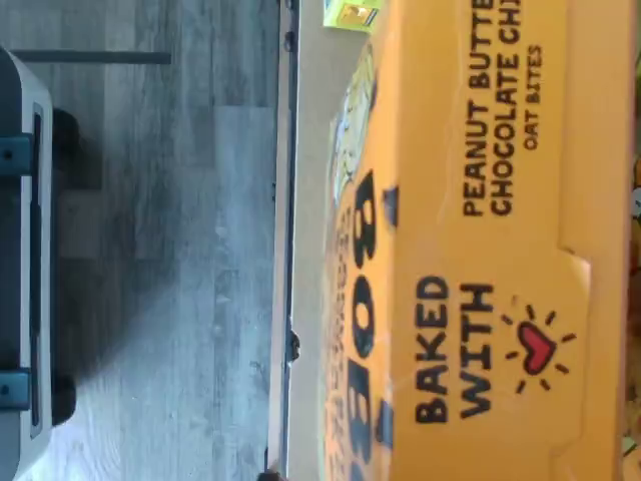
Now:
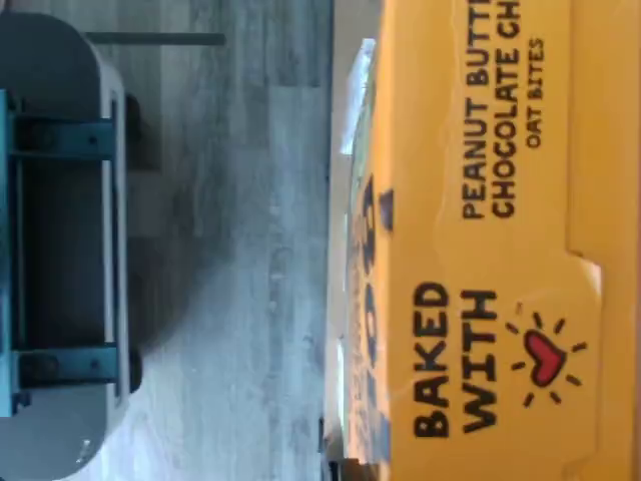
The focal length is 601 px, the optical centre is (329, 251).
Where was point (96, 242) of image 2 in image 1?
[12, 260]
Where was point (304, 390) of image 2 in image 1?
[250, 418]
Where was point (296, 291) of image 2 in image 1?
[243, 314]
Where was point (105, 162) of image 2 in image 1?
[25, 178]
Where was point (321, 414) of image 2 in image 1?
[266, 443]
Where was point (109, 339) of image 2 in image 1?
[26, 363]
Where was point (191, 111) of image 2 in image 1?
[135, 130]
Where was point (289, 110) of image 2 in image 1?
[236, 130]
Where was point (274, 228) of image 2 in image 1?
[220, 250]
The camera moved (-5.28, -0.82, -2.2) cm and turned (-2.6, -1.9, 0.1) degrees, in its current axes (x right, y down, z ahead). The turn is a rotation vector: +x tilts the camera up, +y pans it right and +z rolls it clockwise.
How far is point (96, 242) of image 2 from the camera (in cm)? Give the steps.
Match in image 1: (12, 260)
Lens distortion: small
Corrected for the turn = (12, 260) rotated by (2.6, 1.9, -0.1) degrees = (37, 233)
Parallax in x = 37 - 96 = -59 px
Pixels from centre = 37 - 329 = -292 px
Depth = (focal length * move right - pixels from centre * move ahead) / parallax = (601 * (-5.28) - (-292) * (-2.2)) / (-59) = (-3173.28 - 642.4) / (-59) = -3815.68 / (-59) = 64.7 cm
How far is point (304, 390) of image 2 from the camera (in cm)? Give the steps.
Match in image 1: (250, 418)
Lens distortion: small
Corrected for the turn = (250, 418) rotated by (2.6, 1.9, -0.1) degrees = (271, 389)
Parallax in x = 271 - 304 = -33 px
Pixels from centre = 271 - 329 = -58 px
Depth = (focal length * move right - pixels from centre * move ahead) / parallax = (601 * (-5.28) - (-58) * (-2.2)) / (-33) = (-3173.28 - 127.6) / (-33) = -3300.88 / (-33) = 100.0 cm
